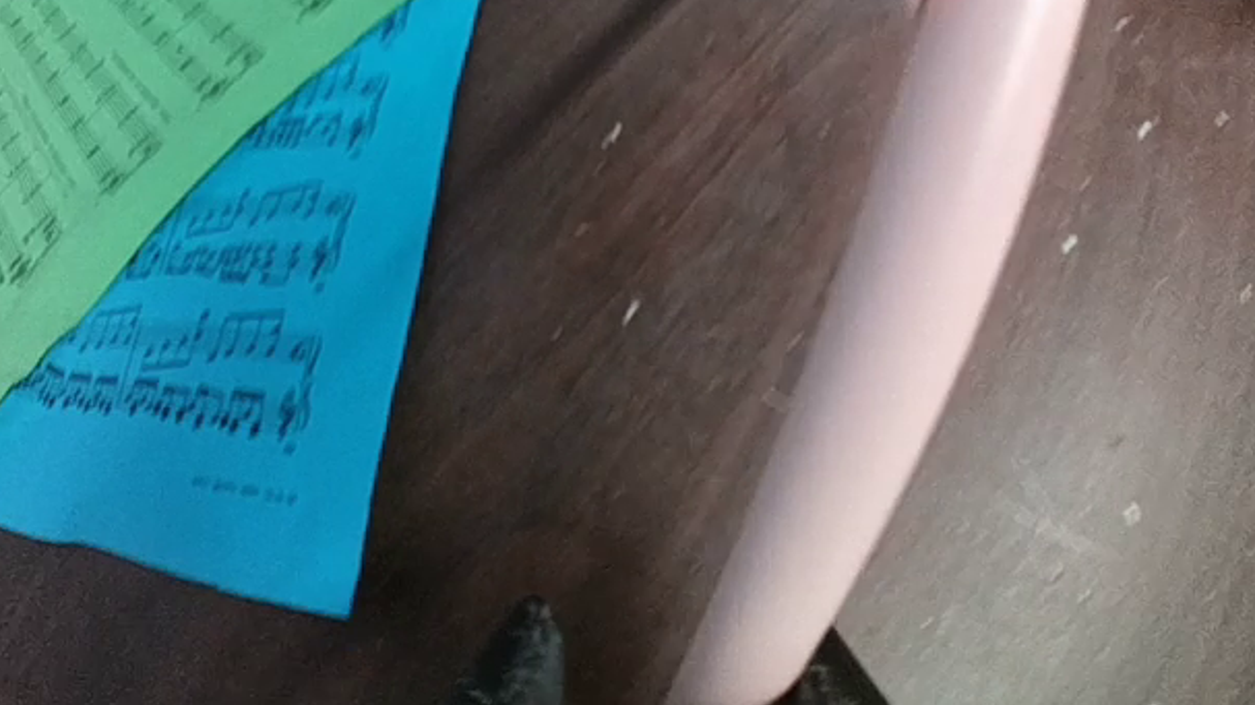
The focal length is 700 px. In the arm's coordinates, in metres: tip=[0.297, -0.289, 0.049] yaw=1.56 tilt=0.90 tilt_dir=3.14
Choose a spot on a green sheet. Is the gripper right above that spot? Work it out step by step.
Green sheet: at (164, 3)
Going straight down, the gripper lands at: (665, 623)
Offset right in the image ≈ -0.186 m
Offset up in the image ≈ 0.182 m
Image right, in the arm's axes = (cos(yaw), sin(yaw)) = (cos(1.56), sin(1.56)) = (0.011, 1.000)
Image up, in the arm's axes = (-sin(yaw), cos(yaw)) = (-1.000, 0.011)
Move = offset right × image right + offset up × image up = -0.186 × (0.011, 1.000) + 0.182 × (-1.000, 0.011) = (-0.184, -0.184) m
New position = tip + move = (0.297, -0.289) + (-0.184, -0.184) = (0.113, -0.473) m
Length of the move = √((-0.184)² + (-0.184)²) = 0.260 m
Lined up (within 0.02 m)? 0.260 ≥ 0.02, so no
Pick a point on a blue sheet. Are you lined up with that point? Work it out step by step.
Blue sheet: at (247, 313)
Going straight down, the gripper lands at: (665, 623)
Offset right in the image ≈ -0.103 m
Offset up in the image ≈ 0.063 m
Image right, in the arm's axes = (cos(yaw), sin(yaw)) = (cos(1.56), sin(1.56)) = (0.011, 1.000)
Image up, in the arm's axes = (-sin(yaw), cos(yaw)) = (-1.000, 0.011)
Move = offset right × image right + offset up × image up = -0.103 × (0.011, 1.000) + 0.063 × (-1.000, 0.011) = (-0.064, -0.102) m
New position = tip + move = (0.297, -0.289) + (-0.064, -0.102) = (0.233, -0.391) m
Length of the move = √((-0.064)² + (-0.102)²) = 0.120 m
Lined up (within 0.02 m)? 0.120 ≥ 0.02, so no
